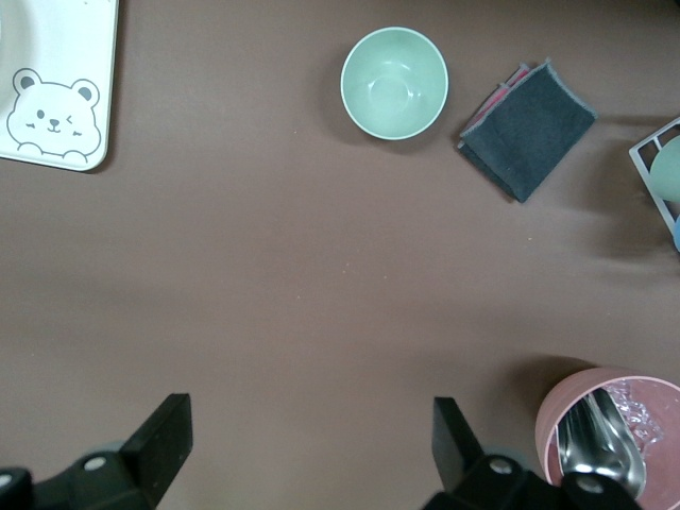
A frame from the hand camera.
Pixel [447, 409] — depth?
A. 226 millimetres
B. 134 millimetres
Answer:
B. 134 millimetres
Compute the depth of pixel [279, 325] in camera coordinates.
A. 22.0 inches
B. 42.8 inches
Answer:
A. 22.0 inches
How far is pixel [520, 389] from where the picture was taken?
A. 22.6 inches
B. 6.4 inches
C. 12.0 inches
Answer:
A. 22.6 inches
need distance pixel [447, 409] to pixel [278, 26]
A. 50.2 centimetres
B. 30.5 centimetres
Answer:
A. 50.2 centimetres
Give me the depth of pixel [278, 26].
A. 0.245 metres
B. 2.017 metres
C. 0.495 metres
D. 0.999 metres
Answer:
C. 0.495 metres
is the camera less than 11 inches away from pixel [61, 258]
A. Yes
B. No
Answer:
B. No
